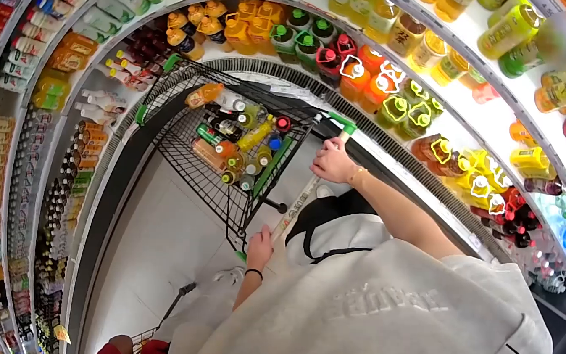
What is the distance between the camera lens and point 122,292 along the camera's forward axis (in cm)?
199.4

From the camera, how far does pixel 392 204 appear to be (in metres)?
0.47

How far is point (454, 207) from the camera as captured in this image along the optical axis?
106.0 centimetres

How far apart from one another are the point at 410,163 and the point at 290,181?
0.76 m

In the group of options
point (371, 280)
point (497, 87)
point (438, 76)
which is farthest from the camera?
point (438, 76)

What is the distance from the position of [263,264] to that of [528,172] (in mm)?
928

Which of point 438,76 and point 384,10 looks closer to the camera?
point 384,10

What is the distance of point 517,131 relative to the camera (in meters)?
0.60

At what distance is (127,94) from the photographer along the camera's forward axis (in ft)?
4.51

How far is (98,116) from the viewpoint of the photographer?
1.21 meters

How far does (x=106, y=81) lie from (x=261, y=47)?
1.12 m

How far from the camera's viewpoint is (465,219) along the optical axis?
3.432 ft

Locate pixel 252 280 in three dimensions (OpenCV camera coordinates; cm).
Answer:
(-8.4, 26.4, 62.8)

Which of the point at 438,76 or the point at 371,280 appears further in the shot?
the point at 438,76

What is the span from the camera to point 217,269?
1794 mm

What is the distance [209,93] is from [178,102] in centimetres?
39.5

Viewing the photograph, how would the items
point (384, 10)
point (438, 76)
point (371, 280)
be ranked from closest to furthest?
1. point (371, 280)
2. point (384, 10)
3. point (438, 76)

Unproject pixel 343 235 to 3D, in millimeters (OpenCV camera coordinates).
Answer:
(136, 133, 568)

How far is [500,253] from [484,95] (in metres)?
0.95

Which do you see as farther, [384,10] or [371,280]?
[384,10]

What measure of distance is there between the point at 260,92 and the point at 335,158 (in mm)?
526

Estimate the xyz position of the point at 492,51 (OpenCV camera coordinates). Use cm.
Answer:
(43.7, -27.5, 36.8)

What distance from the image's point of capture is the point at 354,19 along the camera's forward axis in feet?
2.31
